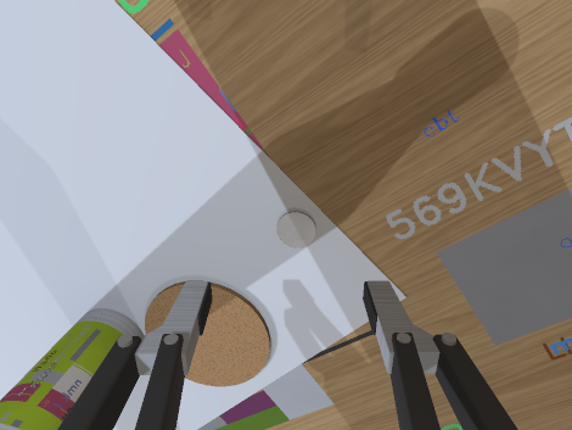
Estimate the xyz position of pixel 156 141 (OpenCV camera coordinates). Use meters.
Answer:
(-0.080, -0.045, 0.244)

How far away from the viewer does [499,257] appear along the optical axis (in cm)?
23.8

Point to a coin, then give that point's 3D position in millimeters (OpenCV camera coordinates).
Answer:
[296,229], at (7, 9, 251)

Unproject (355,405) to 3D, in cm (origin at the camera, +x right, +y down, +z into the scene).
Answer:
(5.5, 14.8, 31.0)

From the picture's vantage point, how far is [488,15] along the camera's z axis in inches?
7.36

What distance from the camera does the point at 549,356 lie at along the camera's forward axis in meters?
0.262

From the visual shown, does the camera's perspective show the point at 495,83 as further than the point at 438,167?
No

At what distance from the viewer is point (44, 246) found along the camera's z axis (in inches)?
11.59

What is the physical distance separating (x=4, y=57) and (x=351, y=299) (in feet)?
0.870

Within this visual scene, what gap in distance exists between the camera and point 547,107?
0.654ft

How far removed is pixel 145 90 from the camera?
0.231 meters

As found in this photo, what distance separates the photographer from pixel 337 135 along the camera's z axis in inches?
8.81

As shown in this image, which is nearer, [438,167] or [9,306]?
[438,167]

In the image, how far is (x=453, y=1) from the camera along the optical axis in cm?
18.7

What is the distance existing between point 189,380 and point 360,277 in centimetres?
17.5

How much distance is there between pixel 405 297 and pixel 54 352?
9.44 inches

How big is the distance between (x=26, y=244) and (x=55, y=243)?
25 mm

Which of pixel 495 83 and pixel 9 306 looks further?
pixel 9 306

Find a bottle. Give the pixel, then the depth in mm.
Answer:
(29,413), 228 mm

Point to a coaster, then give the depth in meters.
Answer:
[224,338], 0.297 meters
